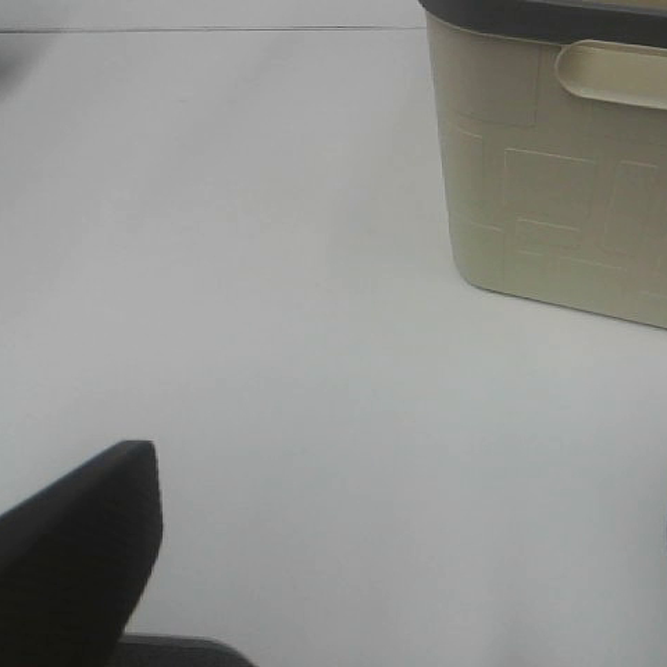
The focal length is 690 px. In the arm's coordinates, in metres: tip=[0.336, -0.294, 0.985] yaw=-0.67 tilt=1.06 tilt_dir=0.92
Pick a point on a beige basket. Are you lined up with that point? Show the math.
Beige basket: pixel (639, 193)
Spot straight below the gripper: below the picture
Offset right in the picture: about 0.115 m
Offset up in the picture: about 0.217 m
Picture right, in the arm's axes = (cos(yaw), sin(yaw)) = (cos(-0.67), sin(-0.67)) = (0.784, -0.621)
Picture up, in the arm's axes = (-sin(yaw), cos(yaw)) = (0.621, 0.784)
Move = offset right * picture right + offset up * picture up = 0.115 * (0.784, -0.621) + 0.217 * (0.621, 0.784) = (0.225, 0.099) m
Target = tip + move = (0.336, -0.294) + (0.225, 0.099) = (0.561, -0.195) m
Length of the move = sqrt(0.225^2 + 0.099^2) = 0.246 m
Lined up (within 0.02 m)? 0.246 >= 0.02, so no
